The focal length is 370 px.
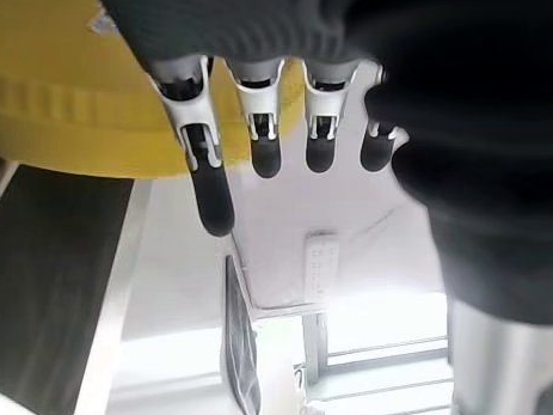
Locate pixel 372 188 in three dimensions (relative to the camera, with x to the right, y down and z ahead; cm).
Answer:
(19.2, -3.8, 73.8)

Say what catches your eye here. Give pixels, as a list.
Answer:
- plate [13, 74]

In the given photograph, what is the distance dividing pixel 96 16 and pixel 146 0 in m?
0.206

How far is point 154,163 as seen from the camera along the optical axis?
0.169m

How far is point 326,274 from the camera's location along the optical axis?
90.5 centimetres

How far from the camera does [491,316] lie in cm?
6.5

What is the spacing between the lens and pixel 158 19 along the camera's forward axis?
7.3cm

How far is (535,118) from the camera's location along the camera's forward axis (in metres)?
0.049

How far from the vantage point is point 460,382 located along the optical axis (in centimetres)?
7.8

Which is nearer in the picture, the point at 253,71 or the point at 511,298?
the point at 511,298

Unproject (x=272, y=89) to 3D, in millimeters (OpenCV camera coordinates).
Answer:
(-1, -42, 139)

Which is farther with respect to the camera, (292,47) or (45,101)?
(45,101)

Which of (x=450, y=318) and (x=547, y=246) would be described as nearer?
(x=547, y=246)

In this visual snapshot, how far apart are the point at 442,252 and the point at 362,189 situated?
2.239 feet

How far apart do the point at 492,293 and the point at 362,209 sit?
0.726 meters

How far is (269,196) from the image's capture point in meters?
0.741

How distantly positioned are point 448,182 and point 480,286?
0.021 m

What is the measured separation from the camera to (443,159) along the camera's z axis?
2.44 inches
